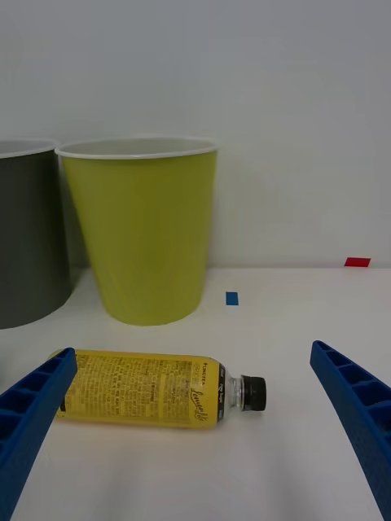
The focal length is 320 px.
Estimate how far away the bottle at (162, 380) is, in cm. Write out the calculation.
Real span ≈ 6.4 cm
Opposite edges: (160, 428), (164, 354)
Span in pixels = √((164 − 160)² + (428 − 354)²) = 74 px
Depth = focal length × real span ÷ span in pixels = 320 × 6.4 ÷ 74 = 27.7 cm
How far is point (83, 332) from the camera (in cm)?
43.1
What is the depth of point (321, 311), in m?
0.469
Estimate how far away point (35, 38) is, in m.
0.424
